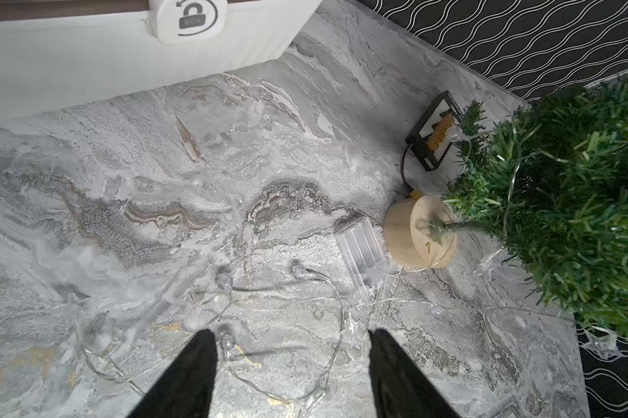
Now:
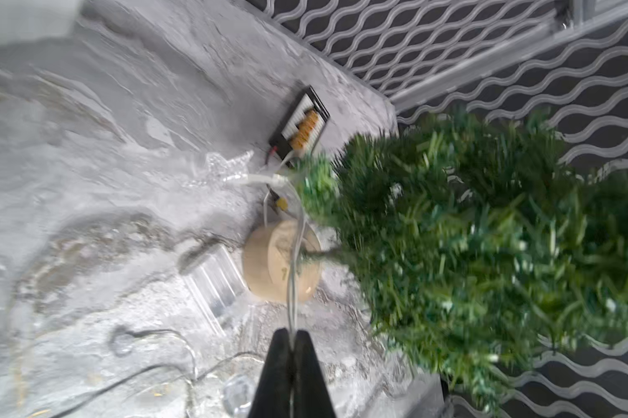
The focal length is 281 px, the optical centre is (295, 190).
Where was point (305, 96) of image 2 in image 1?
[442, 101]
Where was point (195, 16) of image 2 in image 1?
[353, 38]
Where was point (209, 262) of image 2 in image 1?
[357, 228]
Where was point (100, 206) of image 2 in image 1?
[289, 173]
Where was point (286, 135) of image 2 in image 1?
[423, 135]
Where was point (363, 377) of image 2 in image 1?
[489, 387]
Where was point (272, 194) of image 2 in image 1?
[406, 185]
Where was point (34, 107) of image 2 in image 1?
[259, 104]
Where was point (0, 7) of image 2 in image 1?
[261, 42]
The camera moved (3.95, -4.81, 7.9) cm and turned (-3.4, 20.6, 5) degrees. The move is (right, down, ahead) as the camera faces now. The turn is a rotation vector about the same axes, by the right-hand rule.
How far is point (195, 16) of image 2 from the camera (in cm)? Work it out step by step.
In image 1: (353, 38)
Lens distortion: small, but non-square pixels can throw off triangulation
Depth by eye ≈ 36.5 cm
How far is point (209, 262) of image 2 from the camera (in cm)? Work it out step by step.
In image 1: (357, 228)
Lens distortion: small
Corrected for the turn = (357, 228) rotated by (3.4, -20.6, -5) degrees = (257, 210)
Disparity in y = 210 - 262 = -52 px
Pixels from centre = 210 - 190 = 20 px
Depth = (focal length * move down - pixels from centre * move ahead) / disparity = (281 * (-4.81) - 20 * 7.9) / (-52) = (-1351.61 - 158) / (-52) = -1509.61 / (-52) = 29.0 cm
